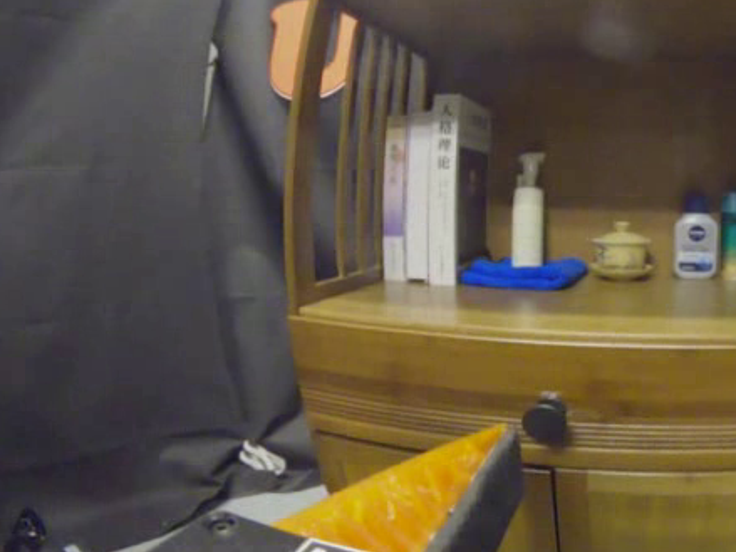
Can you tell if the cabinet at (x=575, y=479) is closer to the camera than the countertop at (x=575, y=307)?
yes
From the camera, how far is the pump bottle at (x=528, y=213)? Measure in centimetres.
Maybe 73.0 cm.
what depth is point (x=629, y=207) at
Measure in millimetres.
699 mm from the camera.
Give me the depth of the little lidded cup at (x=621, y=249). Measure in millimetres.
It's roughly 646 mm from the lens.
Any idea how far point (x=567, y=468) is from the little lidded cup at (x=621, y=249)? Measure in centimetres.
Looks like 35.7 cm.
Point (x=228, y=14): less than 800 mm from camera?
no
